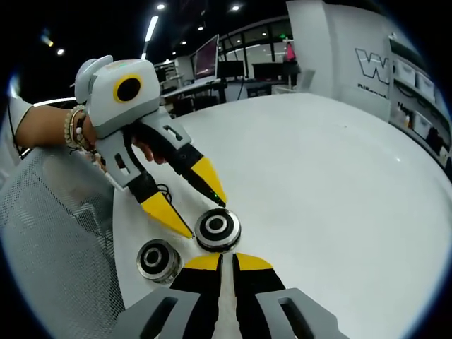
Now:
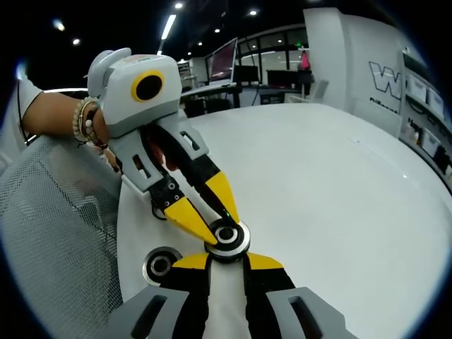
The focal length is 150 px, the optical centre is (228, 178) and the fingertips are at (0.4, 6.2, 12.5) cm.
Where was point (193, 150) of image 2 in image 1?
[177, 140]
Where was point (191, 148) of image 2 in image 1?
[175, 139]
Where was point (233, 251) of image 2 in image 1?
[222, 240]
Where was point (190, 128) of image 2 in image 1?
[173, 122]
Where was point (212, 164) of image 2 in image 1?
[195, 151]
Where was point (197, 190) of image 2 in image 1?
[184, 177]
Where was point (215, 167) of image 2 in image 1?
[198, 154]
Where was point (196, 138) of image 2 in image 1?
[179, 130]
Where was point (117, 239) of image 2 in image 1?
[113, 240]
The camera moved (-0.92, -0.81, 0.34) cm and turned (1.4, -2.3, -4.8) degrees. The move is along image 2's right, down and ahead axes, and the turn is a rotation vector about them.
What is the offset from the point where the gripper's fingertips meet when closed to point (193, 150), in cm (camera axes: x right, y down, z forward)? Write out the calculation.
In image 1: (177, 140)
Lens distortion: small
With the camera's turn undone = (177, 140) rotated by (-1.4, 2.3, 4.8) degrees = (187, 141)
Parallax in y = 141 - 150 = -9 px, too small to triangulate
Depth by eye: about 13.1 cm
Right of the camera: about -3.1 cm
Down from the camera: about -2.6 cm
Offset = (right, down, depth) - fingertips = (-3.1, -2.6, 13.1) - (0.4, 6.2, 12.5) = (-3.5, -8.8, 0.6) cm
Would closing now pinch that exact spot? no
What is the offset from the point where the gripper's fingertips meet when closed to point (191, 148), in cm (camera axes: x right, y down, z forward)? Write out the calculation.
In image 1: (175, 139)
Lens distortion: small
With the camera's turn undone = (175, 139) rotated by (-1.4, 2.3, 4.8) degrees = (185, 139)
Parallax in y = 139 - 148 = -9 px, too small to triangulate
Depth by eye: about 13.1 cm
Right of the camera = (x - centre x) * depth / focal length = (191 - 228) * 13.1 / 150 = -3.2 cm
Down from the camera = (y - centre y) * depth / focal length = (148 - 178) * 13.1 / 150 = -2.6 cm
Offset = (right, down, depth) - fingertips = (-3.2, -2.6, 13.1) - (0.4, 6.2, 12.5) = (-3.6, -8.8, 0.6) cm
Would closing now pinch that exact spot? no
